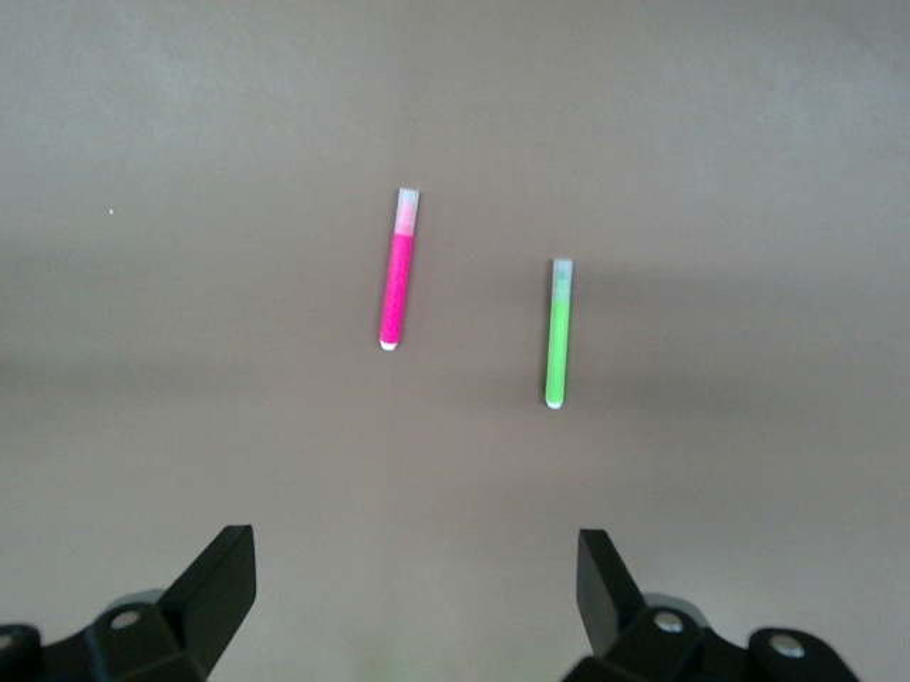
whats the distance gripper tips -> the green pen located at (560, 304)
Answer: about 13.0 in
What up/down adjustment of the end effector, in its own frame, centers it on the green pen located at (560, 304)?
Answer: 2.2 in up
